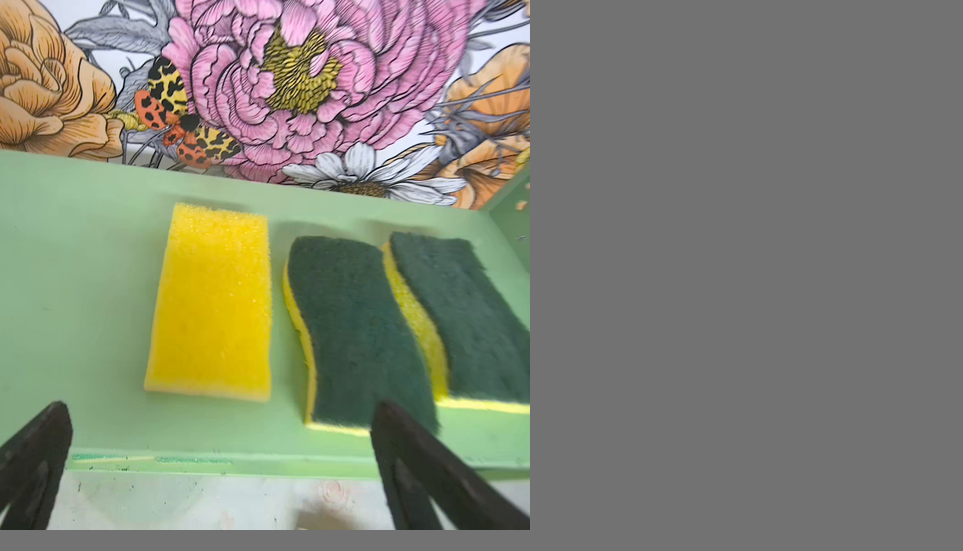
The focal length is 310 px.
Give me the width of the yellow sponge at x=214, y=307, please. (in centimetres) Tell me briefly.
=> About 6.7 centimetres.
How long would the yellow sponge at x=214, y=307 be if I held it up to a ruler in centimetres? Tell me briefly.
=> around 11.4 centimetres
